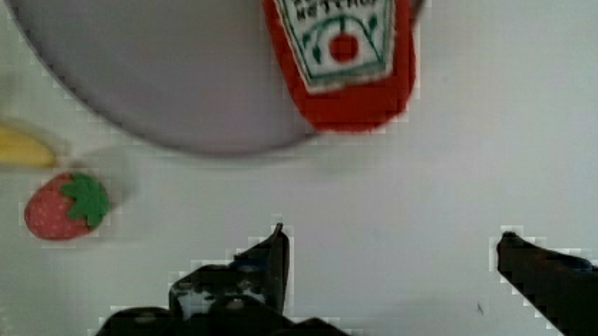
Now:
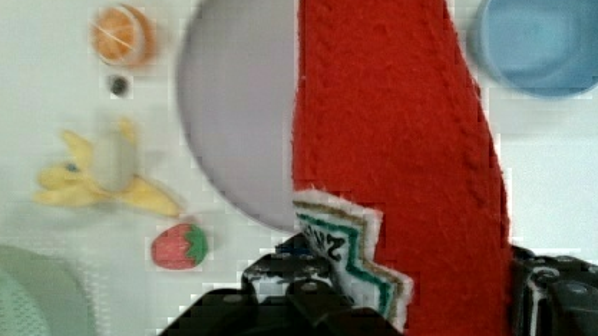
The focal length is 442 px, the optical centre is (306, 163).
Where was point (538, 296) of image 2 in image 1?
on the gripper
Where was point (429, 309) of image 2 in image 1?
moved
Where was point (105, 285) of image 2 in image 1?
out of view
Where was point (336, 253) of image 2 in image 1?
moved
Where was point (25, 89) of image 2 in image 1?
out of view
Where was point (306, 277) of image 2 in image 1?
on the gripper
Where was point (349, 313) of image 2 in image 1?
on the gripper
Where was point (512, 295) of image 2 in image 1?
on the gripper
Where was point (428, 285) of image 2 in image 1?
moved
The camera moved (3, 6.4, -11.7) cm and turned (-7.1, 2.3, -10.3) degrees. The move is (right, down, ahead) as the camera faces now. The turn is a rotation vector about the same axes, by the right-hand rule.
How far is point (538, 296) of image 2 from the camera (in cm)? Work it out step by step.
Match in image 1: it moves with the camera, so can't triangulate
Estimated depth ≈ 11.9 cm
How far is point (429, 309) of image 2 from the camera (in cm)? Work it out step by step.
Match in image 1: it moved, so can't triangulate
Estimated depth ≈ 12.6 cm
